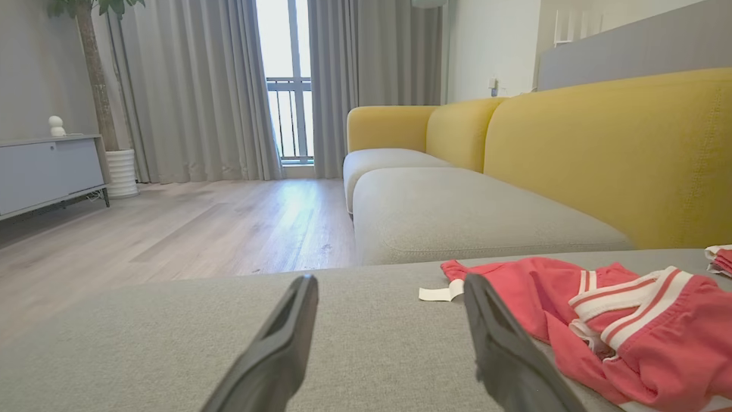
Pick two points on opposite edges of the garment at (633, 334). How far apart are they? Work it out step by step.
Actual size ≈ 9.8 cm
Endpoints: (612, 403), (653, 271)
Size in pixels = √((653 - 612)² + (403 - 271)²) = 138 px
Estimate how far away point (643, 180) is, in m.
0.802
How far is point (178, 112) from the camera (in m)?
3.473
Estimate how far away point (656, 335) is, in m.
0.228
